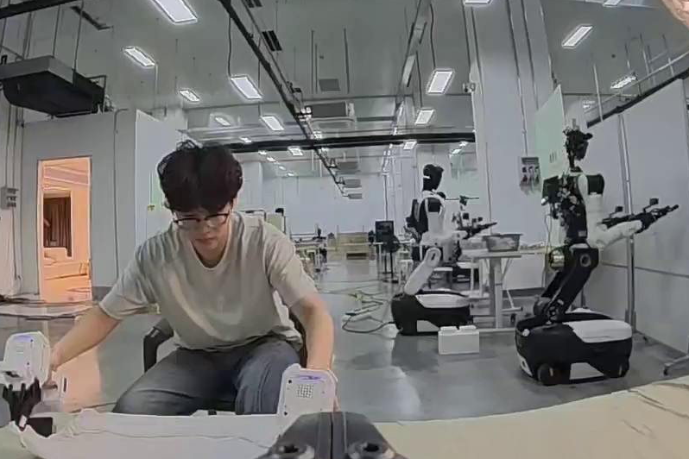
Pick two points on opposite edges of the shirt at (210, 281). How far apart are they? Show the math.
Actual size ≈ 62.7 cm
Opposite edges: (110, 289), (307, 275)
Apparent size = sqrt((307 - 110)^2 + (289 - 275)^2) = 197 px
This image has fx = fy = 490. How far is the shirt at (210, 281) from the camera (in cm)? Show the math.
Depth = focal length * actual size / apparent size = 490 * 62.7 / 197 = 156.0 cm
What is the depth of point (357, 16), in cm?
795.5
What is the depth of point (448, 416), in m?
2.348
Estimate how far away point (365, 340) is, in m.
4.235
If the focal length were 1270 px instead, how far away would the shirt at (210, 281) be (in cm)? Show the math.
Depth = focal length * actual size / apparent size = 1270 * 62.7 / 197 = 404.2 cm
